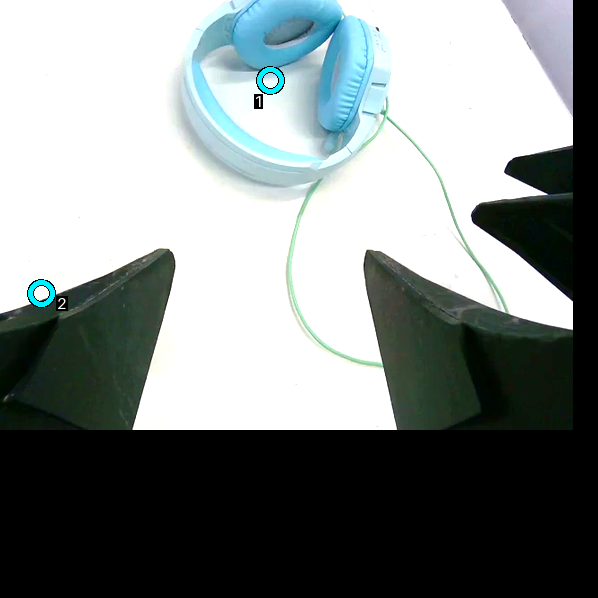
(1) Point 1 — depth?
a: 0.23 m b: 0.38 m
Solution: b
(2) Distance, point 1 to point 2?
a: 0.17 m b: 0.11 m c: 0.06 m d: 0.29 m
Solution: d
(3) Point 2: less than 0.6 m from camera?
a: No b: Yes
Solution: b
